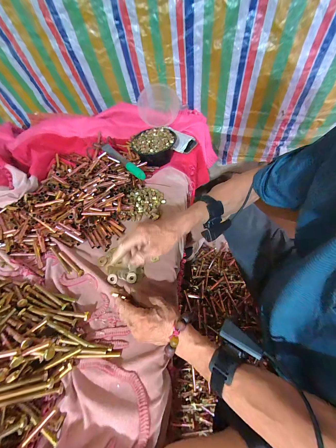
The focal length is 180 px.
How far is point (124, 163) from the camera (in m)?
0.615
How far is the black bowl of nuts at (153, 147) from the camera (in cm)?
69.0
